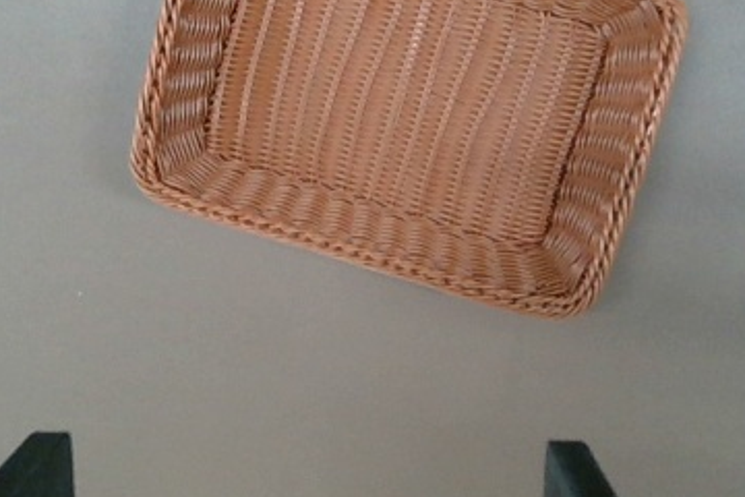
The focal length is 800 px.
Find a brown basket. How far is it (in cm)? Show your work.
Position in the image: (410, 90)
Edge pixels: (162, 14), (645, 161)
Size in the image = √((645 − 162)² + (161 − 14)²) = 505 px
Real size ≈ 34.5 cm
Depth = focal length × real size ÷ size in the image = 800 × 34.5 ÷ 505 = 54.7 cm
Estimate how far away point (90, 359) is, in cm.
65.0
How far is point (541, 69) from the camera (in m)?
0.60
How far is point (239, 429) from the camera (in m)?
0.65
